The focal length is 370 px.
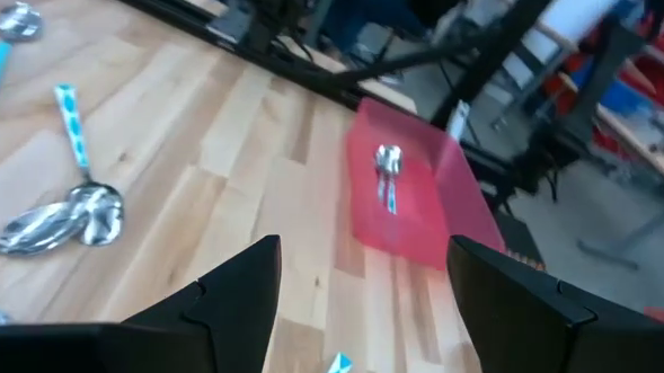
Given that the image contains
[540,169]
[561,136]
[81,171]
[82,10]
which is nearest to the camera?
[81,171]

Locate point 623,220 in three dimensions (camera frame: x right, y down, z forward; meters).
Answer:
(3.040, 0.352, 3.760)

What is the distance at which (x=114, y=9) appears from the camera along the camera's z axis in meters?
0.547

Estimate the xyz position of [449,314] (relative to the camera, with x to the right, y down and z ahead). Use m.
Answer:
(0.136, 0.149, 0.422)

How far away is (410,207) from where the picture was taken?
543 millimetres

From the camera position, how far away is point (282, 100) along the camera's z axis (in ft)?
1.923

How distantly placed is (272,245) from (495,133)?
4058 millimetres

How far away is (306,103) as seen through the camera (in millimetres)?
619

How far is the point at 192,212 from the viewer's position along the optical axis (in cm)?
35.9

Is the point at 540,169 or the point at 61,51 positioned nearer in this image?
the point at 61,51

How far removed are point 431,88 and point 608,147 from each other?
106.10 inches

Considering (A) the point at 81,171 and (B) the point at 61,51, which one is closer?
(A) the point at 81,171

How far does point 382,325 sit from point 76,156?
33.9cm

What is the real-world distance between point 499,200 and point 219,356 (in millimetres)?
809

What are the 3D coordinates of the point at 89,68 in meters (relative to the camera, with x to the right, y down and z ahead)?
(-0.290, -0.142, 0.434)

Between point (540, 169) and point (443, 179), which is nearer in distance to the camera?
point (443, 179)

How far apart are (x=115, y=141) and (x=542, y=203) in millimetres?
3424

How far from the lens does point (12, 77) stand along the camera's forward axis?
37.1cm

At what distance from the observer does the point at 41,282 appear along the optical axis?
0.844 ft

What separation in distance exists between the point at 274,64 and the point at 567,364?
0.636m

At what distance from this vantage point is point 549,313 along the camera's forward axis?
64 mm

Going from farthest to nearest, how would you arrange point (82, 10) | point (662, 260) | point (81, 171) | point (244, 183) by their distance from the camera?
point (662, 260) > point (82, 10) > point (244, 183) > point (81, 171)

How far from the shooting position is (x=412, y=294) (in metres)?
0.418
